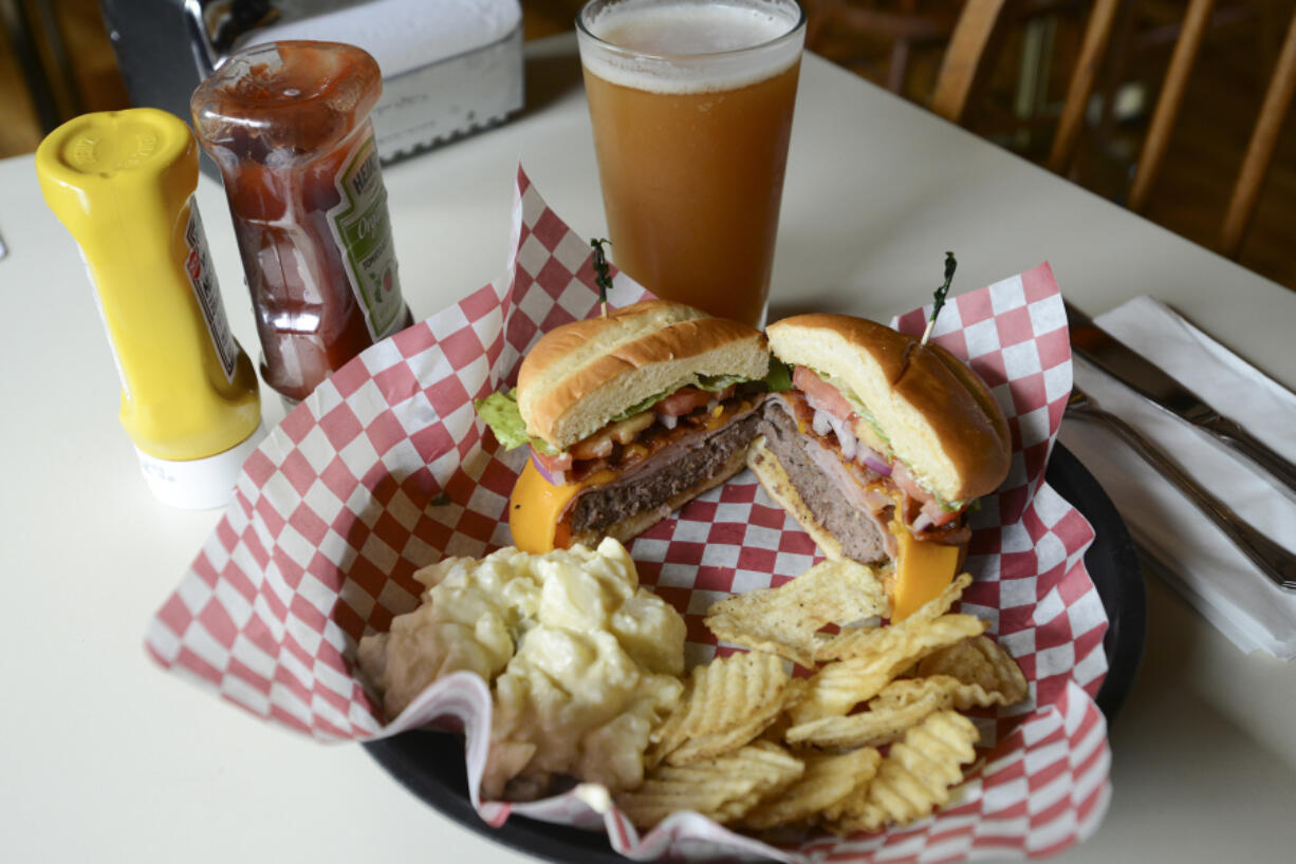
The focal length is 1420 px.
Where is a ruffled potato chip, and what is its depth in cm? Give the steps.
Location: (878, 664)
Opposite edges: (793, 714), (969, 616)
Apparent span = √((969 - 793)² + (714 - 616)²) = 201 px
Physical span ≈ 6.4 cm
Distance from the camera = focal length · physical span / apparent span = 1420 · 6.4 / 201 = 45.2 cm
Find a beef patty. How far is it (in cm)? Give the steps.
Location: (664, 475)
Opposite edges: (572, 526), (760, 417)
Apparent span = √((760 - 572)² + (526 - 417)²) = 217 px
Physical span ≈ 8.6 cm
Distance from the camera = focal length · physical span / apparent span = 1420 · 8.6 / 217 = 56.3 cm
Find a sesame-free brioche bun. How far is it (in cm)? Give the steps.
Location: (626, 365)
Opposite edges: (517, 396), (756, 330)
Apparent span = √((756 - 517)² + (396 - 330)²) = 248 px
Physical span ≈ 9.1 cm
Distance from the camera = focal length · physical span / apparent span = 1420 · 9.1 / 248 = 52.1 cm
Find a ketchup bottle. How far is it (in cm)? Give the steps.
Location: (306, 202)
Opposite edges: (280, 41), (330, 373)
Apparent span = √((330 - 280)² + (373 - 41)²) = 336 px
Physical span ≈ 11.8 cm
Distance from the camera = focal length · physical span / apparent span = 1420 · 11.8 / 336 = 49.9 cm
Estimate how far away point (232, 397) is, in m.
0.509
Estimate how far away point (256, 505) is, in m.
0.464
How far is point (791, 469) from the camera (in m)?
0.573
